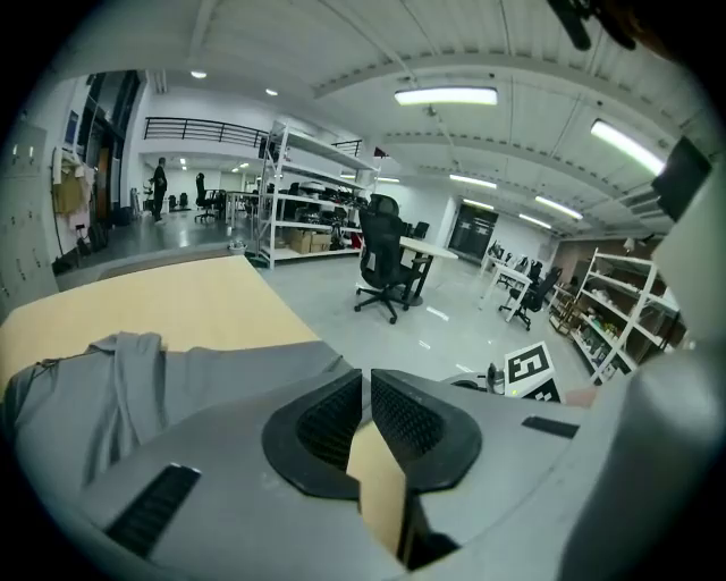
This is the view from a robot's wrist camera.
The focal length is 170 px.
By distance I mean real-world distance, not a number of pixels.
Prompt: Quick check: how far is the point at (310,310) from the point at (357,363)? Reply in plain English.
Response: Around 2.4 feet.

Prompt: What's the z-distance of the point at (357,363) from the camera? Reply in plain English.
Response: Maybe 3.9 feet.

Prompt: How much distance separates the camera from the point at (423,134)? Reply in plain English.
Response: Maybe 8.8 feet.

